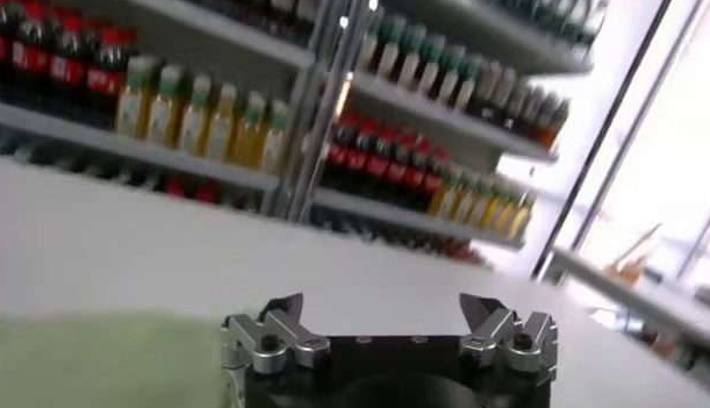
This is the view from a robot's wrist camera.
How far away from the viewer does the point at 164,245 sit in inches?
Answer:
16.2
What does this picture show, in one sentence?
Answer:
It shows a tilted view over a pale surface, with a gripper in front and shelves of bottled drinks behind.
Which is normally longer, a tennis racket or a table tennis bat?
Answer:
A tennis racket is normally longer.
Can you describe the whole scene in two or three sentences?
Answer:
A black and silver gripper points across a whitish surface, with a blurry light green area at the lower left. Behind it, grey shelves hold rows of dark bottles with red caps and labels, yellow bottles and others. Bright light comes in from the right, and the whole view is tilted.
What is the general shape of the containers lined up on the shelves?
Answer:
Tall and cylindrical, with narrower necks
